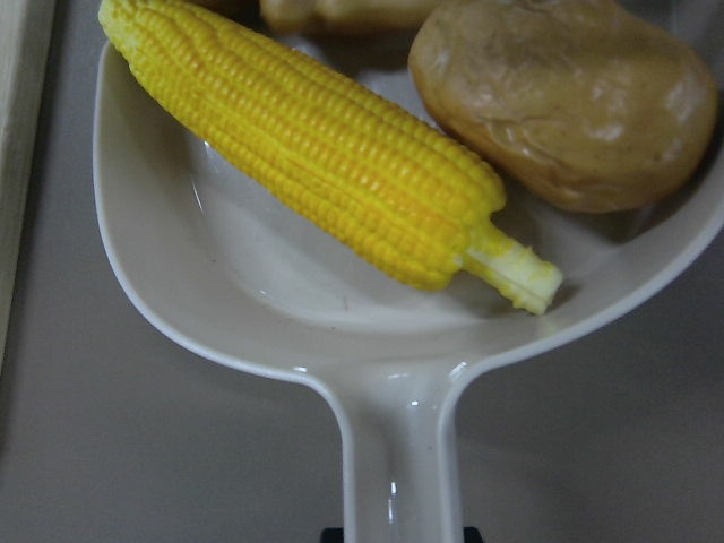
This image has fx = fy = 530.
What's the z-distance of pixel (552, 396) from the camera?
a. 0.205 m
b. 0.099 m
a. 0.205 m
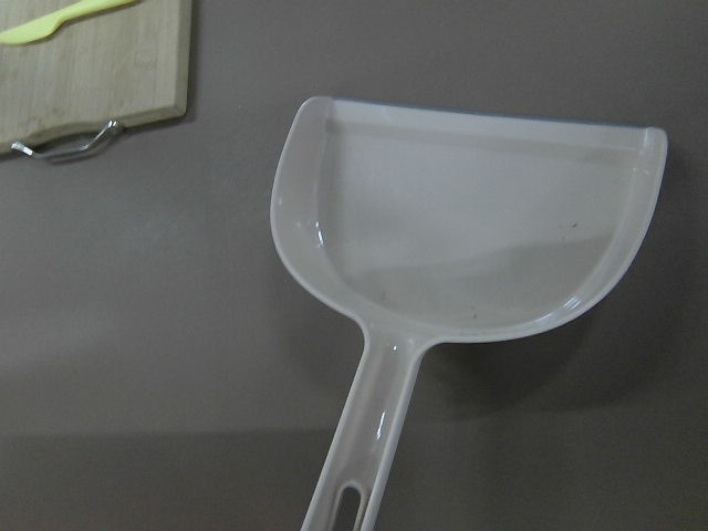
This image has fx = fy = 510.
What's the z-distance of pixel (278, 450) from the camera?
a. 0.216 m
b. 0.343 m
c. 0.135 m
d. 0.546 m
b. 0.343 m
